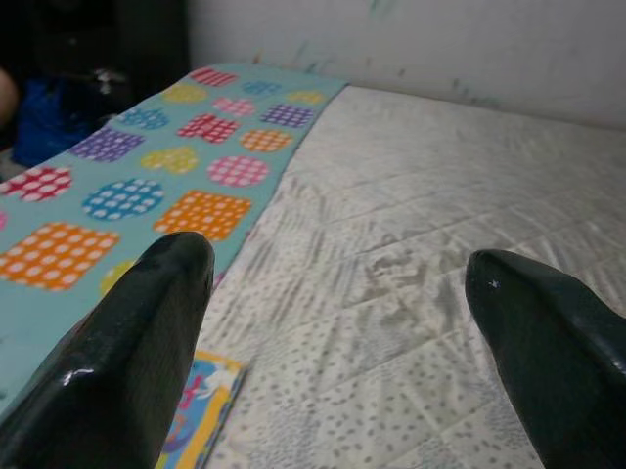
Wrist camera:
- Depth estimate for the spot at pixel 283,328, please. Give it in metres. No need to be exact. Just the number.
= 0.52
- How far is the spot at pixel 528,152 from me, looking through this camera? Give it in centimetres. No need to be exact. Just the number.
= 105
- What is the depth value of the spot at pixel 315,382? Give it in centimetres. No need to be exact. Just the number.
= 46
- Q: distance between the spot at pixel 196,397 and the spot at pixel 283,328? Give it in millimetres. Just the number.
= 138
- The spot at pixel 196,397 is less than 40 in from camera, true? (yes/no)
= Yes
